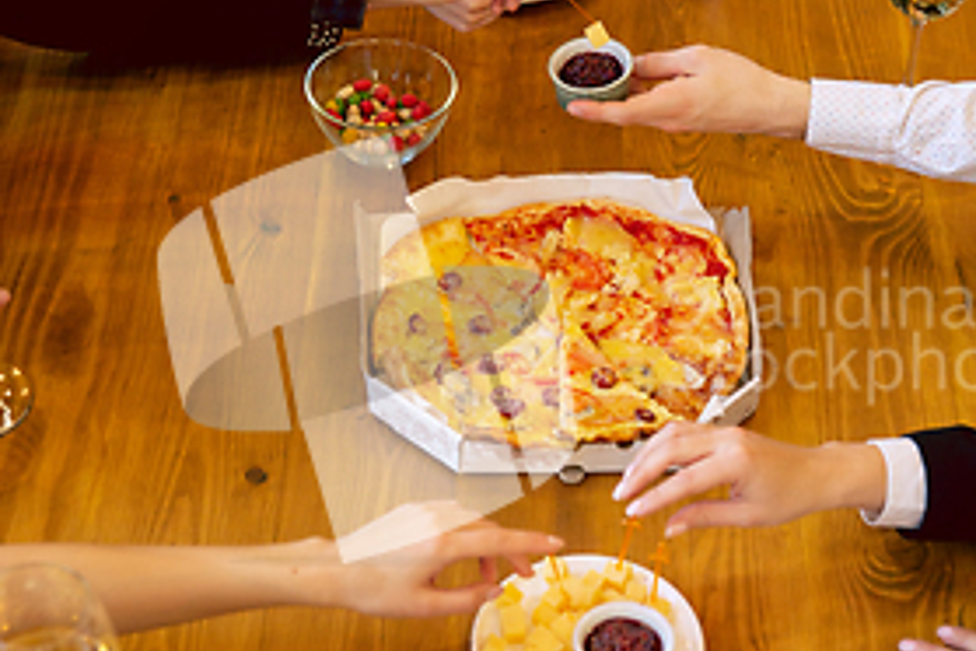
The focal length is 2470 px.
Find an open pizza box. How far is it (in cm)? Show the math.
Position in the image: (526, 194)
Edge pixels: (365, 362), (750, 243)
Size in pixels = √((750 − 365)² + (362 − 243)²) = 403 px
Real size ≈ 32.1 cm
Depth = focal length × real size / size in pixels = 2470 × 32.1 / 403 = 196.7 cm
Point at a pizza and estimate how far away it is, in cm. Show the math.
Position in the image: (561, 323)
Edge pixels: (372, 323), (746, 323)
Size in pixels = 746 − 372 = 374 px
Real size ≈ 28.8 cm
Depth = focal length × real size / size in pixels = 2470 × 28.8 / 374 = 190.2 cm
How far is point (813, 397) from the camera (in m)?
1.88
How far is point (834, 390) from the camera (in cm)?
188.5
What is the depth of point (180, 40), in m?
2.15
